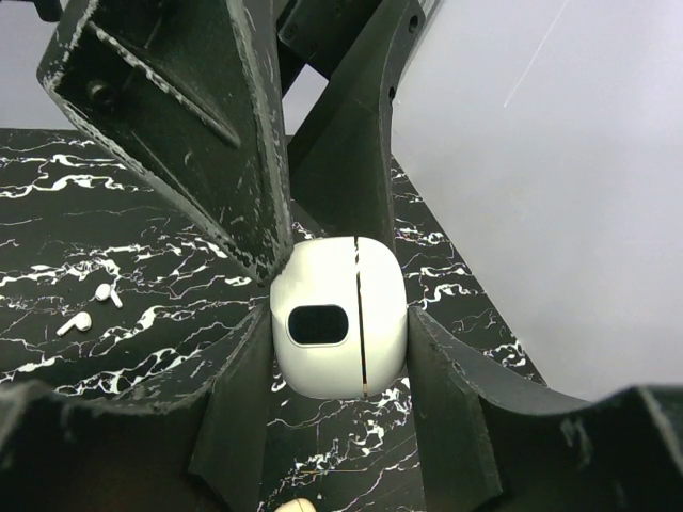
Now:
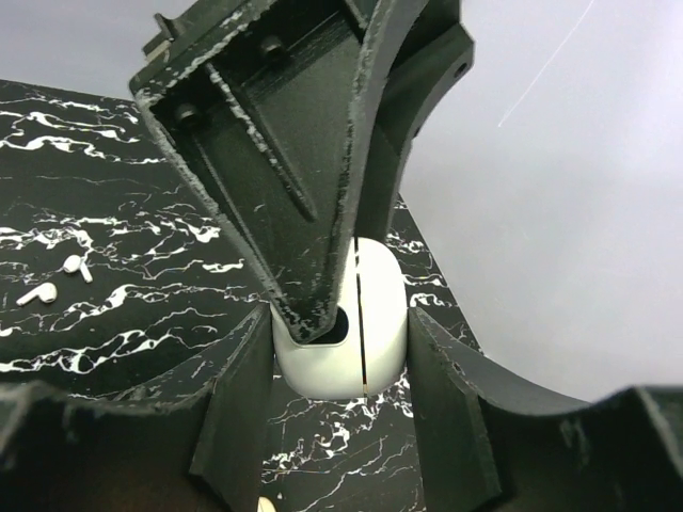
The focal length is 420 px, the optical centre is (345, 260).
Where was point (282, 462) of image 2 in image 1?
[319, 463]
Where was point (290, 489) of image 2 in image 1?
[329, 488]
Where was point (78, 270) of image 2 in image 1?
[109, 297]
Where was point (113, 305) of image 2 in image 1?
[144, 327]
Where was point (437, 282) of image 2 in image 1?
[460, 271]
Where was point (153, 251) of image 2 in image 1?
[176, 271]
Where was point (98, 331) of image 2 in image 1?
[132, 352]
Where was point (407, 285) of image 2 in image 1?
[428, 278]
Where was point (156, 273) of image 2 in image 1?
[181, 292]
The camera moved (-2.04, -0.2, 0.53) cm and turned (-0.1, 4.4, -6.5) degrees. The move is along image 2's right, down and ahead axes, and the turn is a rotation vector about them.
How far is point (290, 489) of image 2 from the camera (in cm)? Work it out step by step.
Match in image 1: (329, 488)
Lens distortion: small
With the camera's turn undone = (329, 488) rotated by (0.1, -4.4, 6.5) degrees = (271, 484)
Disparity in x = 271 - 290 = -19 px
Pixels from centre = 271 - 345 = -74 px
Depth = (focal length × move right - pixels from centre × move ahead) / disparity = (420 × (-2.04) - (-74) × 0.53) / (-19) = (-856.8 - (-39.22)) / (-19) = -817.58 / (-19) = 43.0 cm
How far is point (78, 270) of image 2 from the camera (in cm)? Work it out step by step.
Match in image 1: (109, 297)
Lens distortion: small
With the camera's turn undone = (109, 297) rotated by (0.1, -4.4, 6.5) degrees = (62, 268)
Disparity in x = 62 - 78 = -16 px
Pixels from centre = 62 - 345 = -283 px
Depth = (focal length × move right - pixels from centre × move ahead) / disparity = (420 × (-2.04) - (-283) × 0.53) / (-16) = (-856.8 - (-149.99)) / (-16) = -706.81 / (-16) = 44.2 cm
